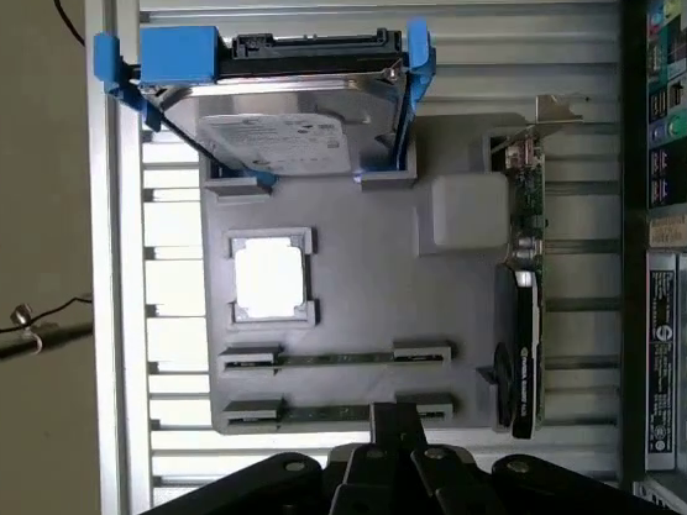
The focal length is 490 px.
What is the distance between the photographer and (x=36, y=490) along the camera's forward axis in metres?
1.170

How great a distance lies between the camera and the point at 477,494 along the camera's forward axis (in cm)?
8.6

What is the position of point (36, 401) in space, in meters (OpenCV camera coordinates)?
(-0.745, 0.351, 1.173)

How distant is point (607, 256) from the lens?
1.055 feet

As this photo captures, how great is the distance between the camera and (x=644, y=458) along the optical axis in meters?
0.303

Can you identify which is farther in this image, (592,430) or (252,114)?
(592,430)

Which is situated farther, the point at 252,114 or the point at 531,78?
the point at 531,78

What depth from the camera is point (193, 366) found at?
335 millimetres

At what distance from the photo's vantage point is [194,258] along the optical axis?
13.16 inches

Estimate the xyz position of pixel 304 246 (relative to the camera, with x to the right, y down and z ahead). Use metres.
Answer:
(-0.025, -0.007, 0.311)

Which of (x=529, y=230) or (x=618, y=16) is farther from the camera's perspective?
(x=618, y=16)

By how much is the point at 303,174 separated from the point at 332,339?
10.8 cm

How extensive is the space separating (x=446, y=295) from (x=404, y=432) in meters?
0.198

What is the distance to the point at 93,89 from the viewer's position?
0.339m

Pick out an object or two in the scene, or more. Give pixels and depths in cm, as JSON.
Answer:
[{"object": "expansion card", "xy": [519, 336], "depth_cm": 24.5}, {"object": "ram", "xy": [337, 358], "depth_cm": 30.9}, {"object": "grey tray", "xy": [371, 287], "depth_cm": 31.8}]

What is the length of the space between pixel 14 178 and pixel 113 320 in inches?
43.22

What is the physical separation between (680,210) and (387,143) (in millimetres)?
174

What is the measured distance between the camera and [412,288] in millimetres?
317
